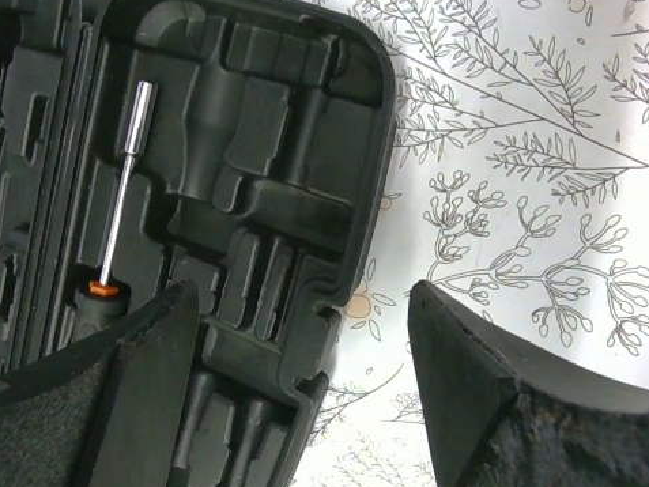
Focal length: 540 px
[request] From which side should air be blown at the case located at [4, 65] to move it away from the photo's middle, right or left?
a. right b. left
[reply] a
[request] Viewed in portrait after an anticlockwise quarter-turn, does the case located at [4, 65] lie toward the bottom or top?
a. top b. bottom
[reply] b
